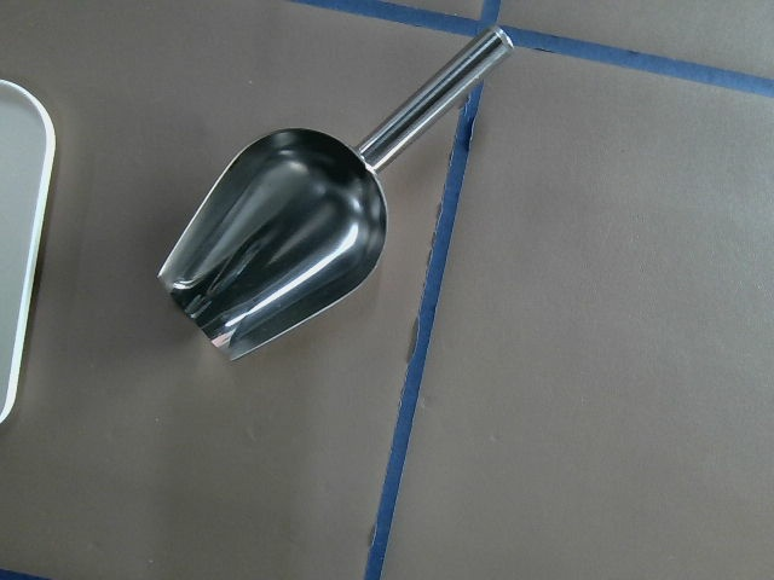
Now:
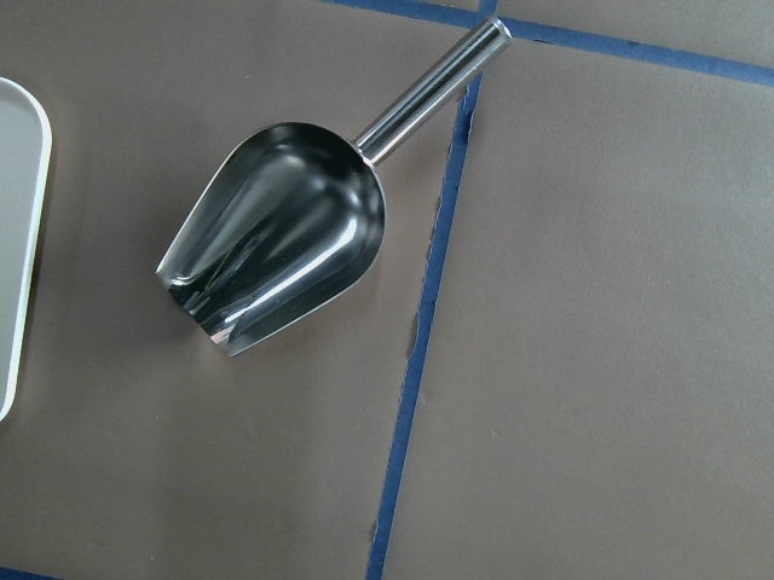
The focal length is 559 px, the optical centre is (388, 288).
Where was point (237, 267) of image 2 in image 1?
[239, 272]
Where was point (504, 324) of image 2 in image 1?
[504, 330]
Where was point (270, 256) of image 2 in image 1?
[271, 261]
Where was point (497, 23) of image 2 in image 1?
[499, 32]
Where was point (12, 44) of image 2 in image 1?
[16, 47]
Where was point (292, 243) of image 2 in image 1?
[293, 248]
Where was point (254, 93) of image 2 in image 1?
[257, 99]
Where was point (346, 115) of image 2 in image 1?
[348, 122]
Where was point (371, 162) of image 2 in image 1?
[373, 169]
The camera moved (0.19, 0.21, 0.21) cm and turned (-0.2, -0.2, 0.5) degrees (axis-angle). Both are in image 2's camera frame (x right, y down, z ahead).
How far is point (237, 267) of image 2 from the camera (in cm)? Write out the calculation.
In image 1: (239, 272)
Lens distortion: small
Corrected for the turn = (239, 272) rotated by (0.2, 0.2, -0.5) degrees = (241, 271)
Shift in x = 241 - 237 = 4 px, too small to triangulate
Depth by eye ≈ 32.1 cm
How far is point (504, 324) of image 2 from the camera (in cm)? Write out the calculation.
In image 1: (504, 330)
Lens distortion: small
Corrected for the turn = (504, 330) rotated by (0.2, 0.2, -0.5) degrees = (506, 327)
Shift in y = 327 - 324 = 3 px, too small to triangulate
Depth by eye ≈ 34.4 cm
